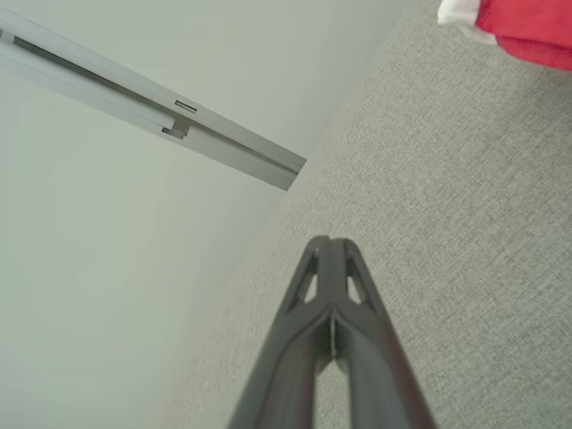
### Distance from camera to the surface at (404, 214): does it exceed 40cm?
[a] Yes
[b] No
[b]

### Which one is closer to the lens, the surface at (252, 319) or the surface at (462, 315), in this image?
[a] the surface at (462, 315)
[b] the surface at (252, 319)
[a]

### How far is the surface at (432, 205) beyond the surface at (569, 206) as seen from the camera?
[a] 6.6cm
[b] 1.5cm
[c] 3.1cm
[a]

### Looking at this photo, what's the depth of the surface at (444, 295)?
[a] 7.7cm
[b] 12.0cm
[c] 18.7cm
[c]

